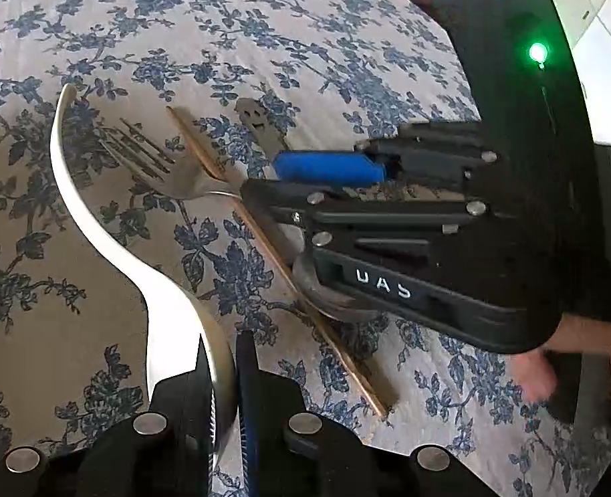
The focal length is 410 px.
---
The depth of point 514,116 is 8.5 centimetres.
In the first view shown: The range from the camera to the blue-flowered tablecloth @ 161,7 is 29.4 centimetres.
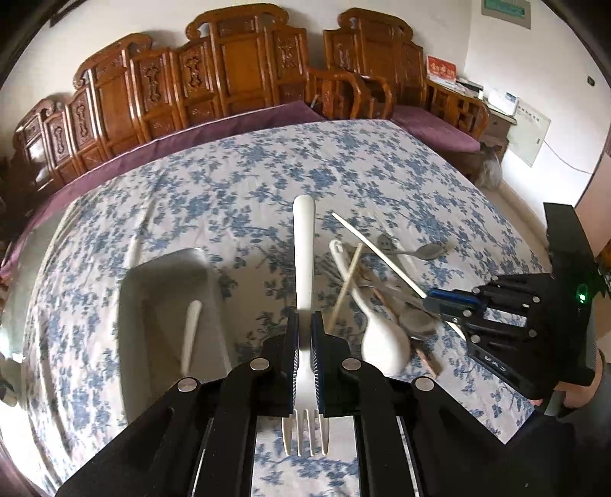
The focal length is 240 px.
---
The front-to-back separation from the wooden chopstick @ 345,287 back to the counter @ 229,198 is 11.7 centimetres.
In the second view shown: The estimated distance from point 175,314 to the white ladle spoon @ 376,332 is 23.0 centimetres.
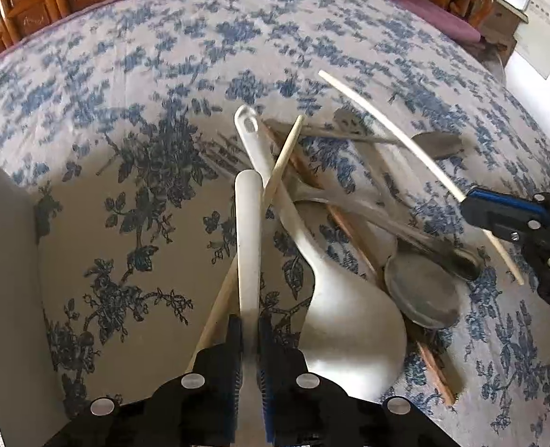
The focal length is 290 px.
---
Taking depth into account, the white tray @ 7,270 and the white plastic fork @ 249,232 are 12.5 centimetres apart.
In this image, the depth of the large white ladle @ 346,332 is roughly 10.9 centimetres.
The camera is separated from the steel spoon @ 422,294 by 13.2 centimetres.
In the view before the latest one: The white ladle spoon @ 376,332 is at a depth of 21.9 centimetres.
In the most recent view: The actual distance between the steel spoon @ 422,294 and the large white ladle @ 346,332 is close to 5.2 centimetres.
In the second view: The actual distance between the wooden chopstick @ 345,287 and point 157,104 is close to 126.3 centimetres.
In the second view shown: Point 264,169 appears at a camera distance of 43.6 centimetres.
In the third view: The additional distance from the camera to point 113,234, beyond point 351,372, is 4.1 centimetres.
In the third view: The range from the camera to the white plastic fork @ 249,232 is 13.6 centimetres.
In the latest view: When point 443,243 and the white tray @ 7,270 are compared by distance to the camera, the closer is the white tray @ 7,270.
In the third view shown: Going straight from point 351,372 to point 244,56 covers 26.0 centimetres.
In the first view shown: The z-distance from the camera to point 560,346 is 11.5 centimetres.
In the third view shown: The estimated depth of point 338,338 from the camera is 10.8 centimetres.
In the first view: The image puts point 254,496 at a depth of 6.4 centimetres.
